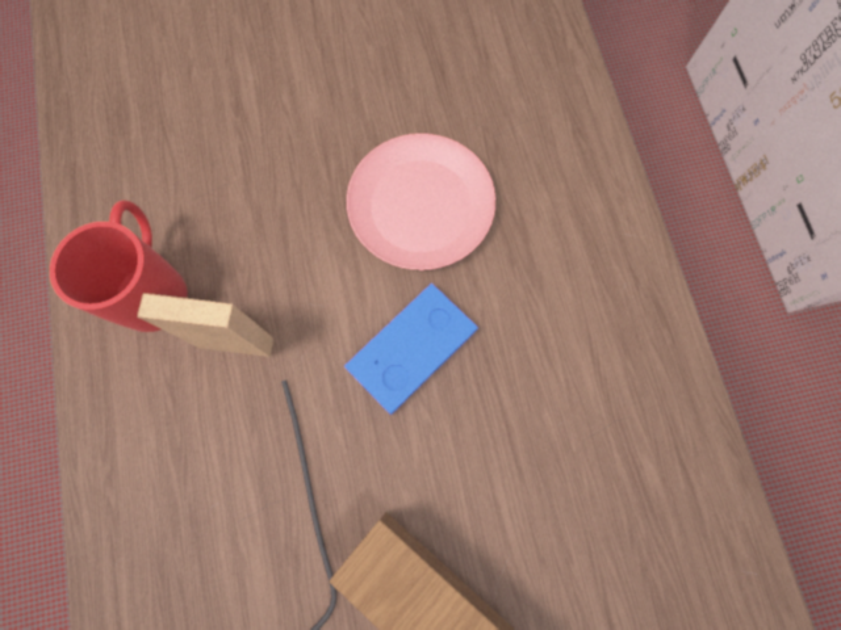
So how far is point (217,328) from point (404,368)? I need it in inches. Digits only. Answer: 7.4
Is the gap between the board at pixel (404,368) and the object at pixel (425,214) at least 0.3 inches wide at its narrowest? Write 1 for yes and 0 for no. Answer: 1
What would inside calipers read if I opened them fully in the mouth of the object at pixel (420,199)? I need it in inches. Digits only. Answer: 6.3
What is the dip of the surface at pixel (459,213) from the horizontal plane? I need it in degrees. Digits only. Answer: 0
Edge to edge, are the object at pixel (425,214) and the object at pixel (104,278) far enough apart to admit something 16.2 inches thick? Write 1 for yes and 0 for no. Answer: 0
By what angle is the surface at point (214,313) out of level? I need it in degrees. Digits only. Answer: 0
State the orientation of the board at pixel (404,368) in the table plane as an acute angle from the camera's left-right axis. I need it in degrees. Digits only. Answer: 45
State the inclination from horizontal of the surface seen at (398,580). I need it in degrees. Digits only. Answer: 0
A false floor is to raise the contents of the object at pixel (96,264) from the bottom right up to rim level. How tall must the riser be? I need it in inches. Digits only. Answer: 3.9
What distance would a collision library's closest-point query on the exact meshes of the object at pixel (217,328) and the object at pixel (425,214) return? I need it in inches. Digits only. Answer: 5.3
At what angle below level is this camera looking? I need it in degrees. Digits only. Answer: 75
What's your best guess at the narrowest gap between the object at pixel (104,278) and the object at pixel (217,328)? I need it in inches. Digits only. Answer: 1.1
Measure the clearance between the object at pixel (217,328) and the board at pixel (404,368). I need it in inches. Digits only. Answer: 3.2
